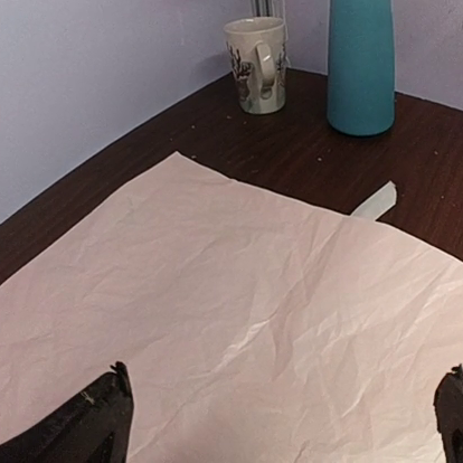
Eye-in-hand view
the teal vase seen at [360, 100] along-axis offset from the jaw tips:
42.3 centimetres
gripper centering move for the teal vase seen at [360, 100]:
right by 9.7 centimetres, up by 1.4 centimetres
